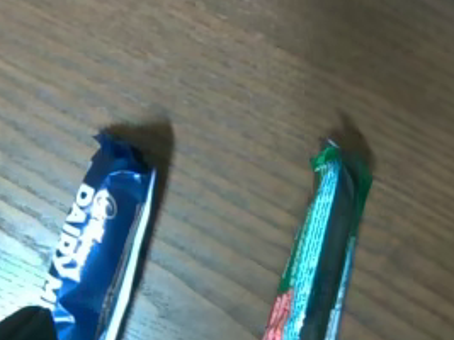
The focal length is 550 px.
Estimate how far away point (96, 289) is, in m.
0.24
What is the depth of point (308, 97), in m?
0.27
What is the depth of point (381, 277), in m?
0.27
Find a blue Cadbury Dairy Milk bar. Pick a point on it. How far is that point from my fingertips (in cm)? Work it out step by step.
Where the fingertips would meet: at (248, 337), depth ~ 9.5 cm
Blue Cadbury Dairy Milk bar: at (97, 254), depth ~ 23.8 cm
Ahead = object depth - fingertip depth = 23.8 - 9.5 = 14.3 cm
Right of the fingertips ~ -6.6 cm
Down from the fingertips ~ 1.5 cm
Total distance = sqrt(ahead**2 + right**2 + down**2) = sqrt(14.3**2 + (-6.6)**2 + 1.5**2) = 15.8 cm
